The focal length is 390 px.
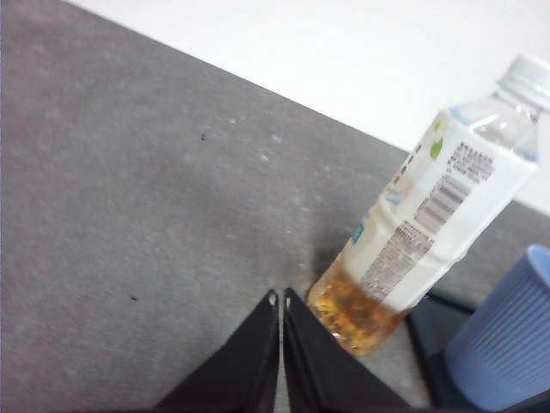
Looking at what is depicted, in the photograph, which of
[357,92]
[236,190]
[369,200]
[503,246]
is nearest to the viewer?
[236,190]

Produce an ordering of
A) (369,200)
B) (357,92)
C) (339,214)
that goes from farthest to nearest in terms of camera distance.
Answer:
(357,92) → (369,200) → (339,214)

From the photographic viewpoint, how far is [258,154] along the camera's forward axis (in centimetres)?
47.2

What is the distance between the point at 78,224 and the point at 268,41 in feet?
1.574

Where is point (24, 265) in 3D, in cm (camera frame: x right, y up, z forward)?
(-14.9, -3.4, 22.7)

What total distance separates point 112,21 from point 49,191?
0.449 metres

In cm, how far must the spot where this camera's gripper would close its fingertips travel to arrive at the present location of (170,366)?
12.8

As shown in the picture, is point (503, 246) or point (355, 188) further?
point (503, 246)

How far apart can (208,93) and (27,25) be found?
23.0cm

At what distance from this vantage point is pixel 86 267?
0.244 metres

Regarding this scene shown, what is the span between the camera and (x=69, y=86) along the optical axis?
1.324ft

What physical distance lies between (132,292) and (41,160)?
0.460 feet

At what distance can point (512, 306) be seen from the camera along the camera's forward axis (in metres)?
0.266

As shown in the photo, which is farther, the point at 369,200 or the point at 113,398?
the point at 369,200

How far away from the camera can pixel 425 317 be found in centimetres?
35.2

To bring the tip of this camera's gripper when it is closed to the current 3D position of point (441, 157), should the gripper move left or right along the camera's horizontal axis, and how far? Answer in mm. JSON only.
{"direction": "right", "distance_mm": 85}

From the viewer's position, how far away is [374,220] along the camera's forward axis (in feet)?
0.810

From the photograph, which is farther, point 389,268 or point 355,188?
point 355,188

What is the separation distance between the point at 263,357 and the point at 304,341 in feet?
0.033

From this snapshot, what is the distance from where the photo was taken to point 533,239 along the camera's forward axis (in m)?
0.671

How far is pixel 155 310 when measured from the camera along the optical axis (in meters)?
0.242

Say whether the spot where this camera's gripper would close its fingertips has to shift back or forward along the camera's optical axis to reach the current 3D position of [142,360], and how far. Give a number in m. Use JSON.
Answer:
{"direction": "forward", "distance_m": 0.091}

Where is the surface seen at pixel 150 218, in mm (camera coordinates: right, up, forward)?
(-102, -9, 304)

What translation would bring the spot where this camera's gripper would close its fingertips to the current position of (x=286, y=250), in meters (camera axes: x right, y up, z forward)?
(0.004, -0.009, 0.224)

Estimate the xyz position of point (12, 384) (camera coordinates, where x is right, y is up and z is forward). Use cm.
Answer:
(-12.3, -8.1, 17.8)

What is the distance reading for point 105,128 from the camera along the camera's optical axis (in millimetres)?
373

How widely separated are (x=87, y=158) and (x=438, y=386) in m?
0.328
